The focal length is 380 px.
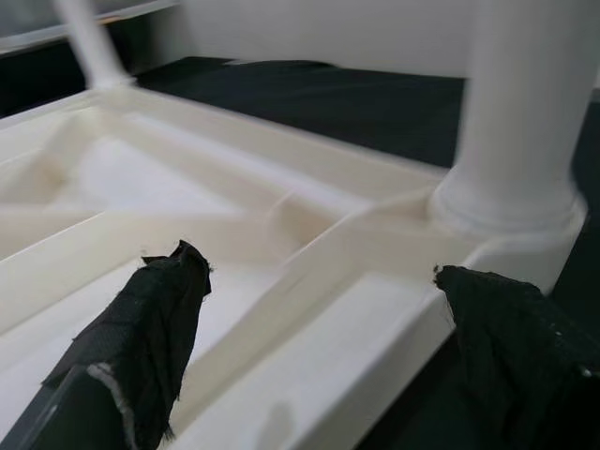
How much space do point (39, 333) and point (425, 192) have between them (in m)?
0.20

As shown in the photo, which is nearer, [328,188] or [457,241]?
[457,241]

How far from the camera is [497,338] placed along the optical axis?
2.93 inches

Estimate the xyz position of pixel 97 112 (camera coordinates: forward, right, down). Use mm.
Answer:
(392, -215, -116)

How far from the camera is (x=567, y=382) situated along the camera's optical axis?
5.8 cm

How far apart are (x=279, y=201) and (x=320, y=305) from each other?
0.228 feet

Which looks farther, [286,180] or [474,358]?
[286,180]

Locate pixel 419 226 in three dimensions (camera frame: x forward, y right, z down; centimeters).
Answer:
(17.1, 5.1, 0.1)

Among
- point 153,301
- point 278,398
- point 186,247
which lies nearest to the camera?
point 153,301

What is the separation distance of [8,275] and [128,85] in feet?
0.92

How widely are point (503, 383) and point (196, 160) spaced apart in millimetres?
254

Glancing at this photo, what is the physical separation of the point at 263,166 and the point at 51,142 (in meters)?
0.23

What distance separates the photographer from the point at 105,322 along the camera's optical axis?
6.5 centimetres

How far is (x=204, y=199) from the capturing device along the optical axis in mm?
265

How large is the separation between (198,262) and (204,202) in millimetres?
169

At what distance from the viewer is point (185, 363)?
83mm

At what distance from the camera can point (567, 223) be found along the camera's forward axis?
0.15m

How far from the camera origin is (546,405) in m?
0.06

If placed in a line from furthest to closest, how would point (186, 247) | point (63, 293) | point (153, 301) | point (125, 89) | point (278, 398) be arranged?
point (125, 89), point (63, 293), point (278, 398), point (186, 247), point (153, 301)

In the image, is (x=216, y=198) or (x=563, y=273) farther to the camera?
(x=216, y=198)

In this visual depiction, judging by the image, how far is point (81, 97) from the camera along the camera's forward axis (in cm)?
41.1

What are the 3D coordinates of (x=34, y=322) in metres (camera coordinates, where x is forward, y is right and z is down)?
(0.197, -0.141, 0.051)

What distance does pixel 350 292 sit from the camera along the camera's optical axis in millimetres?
178
